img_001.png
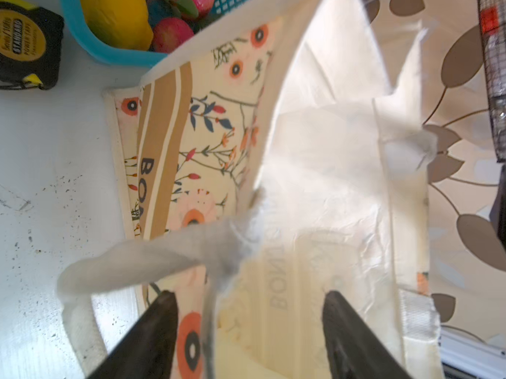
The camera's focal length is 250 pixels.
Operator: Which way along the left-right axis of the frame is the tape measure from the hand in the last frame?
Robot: left
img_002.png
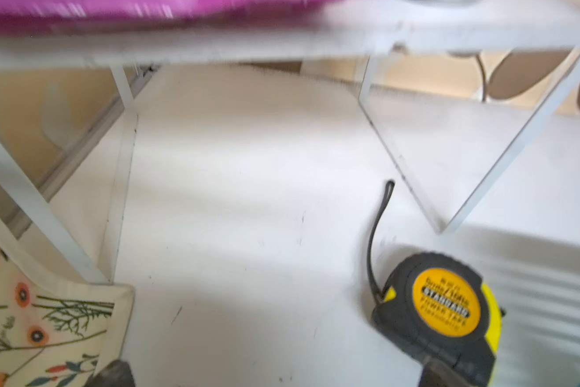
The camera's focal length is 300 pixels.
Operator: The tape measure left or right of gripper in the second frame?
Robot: right
